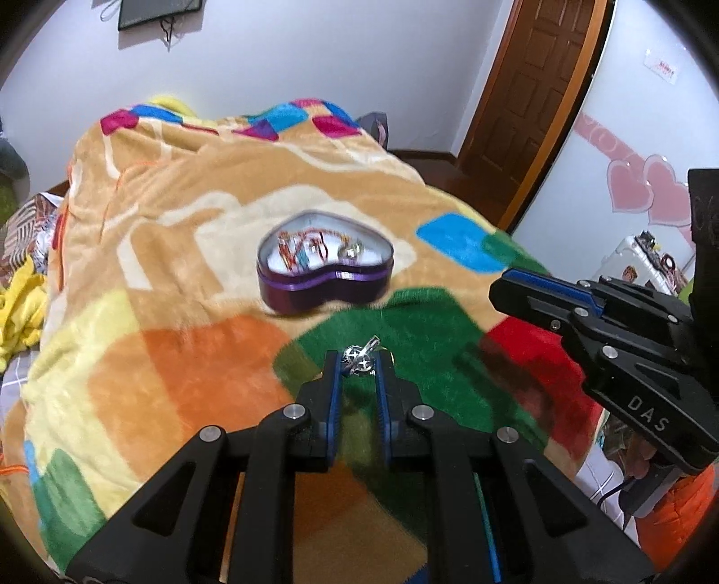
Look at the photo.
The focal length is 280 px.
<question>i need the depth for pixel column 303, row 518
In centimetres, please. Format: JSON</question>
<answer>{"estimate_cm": 9.1}</answer>
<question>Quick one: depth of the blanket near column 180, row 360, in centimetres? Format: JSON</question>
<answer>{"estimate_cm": 13.1}</answer>
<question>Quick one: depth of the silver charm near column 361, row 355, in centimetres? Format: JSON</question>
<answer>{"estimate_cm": 11.7}</answer>
